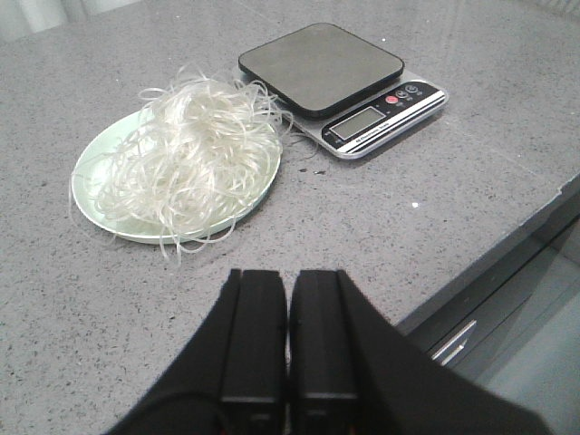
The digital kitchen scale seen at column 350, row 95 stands 3.7 cm high.
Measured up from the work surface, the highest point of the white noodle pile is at 8.1 cm.
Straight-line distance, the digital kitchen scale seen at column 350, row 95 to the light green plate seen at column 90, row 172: 25.4 cm.
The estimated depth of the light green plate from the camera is 40.9 cm.
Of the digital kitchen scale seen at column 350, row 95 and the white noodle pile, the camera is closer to the white noodle pile.
